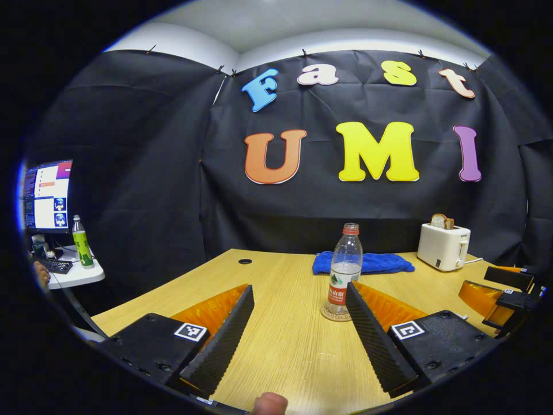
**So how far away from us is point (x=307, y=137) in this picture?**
71.3 cm

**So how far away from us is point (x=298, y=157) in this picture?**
71.8 cm

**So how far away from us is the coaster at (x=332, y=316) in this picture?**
27.8 cm

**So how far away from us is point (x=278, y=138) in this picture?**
75.6 cm

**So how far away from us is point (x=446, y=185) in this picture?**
51.4 cm

